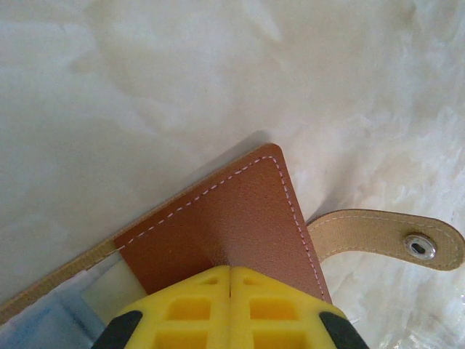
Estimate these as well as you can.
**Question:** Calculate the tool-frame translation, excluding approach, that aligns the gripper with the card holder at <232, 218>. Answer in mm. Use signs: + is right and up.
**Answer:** (1, 20)

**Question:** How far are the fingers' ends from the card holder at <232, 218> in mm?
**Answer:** 21

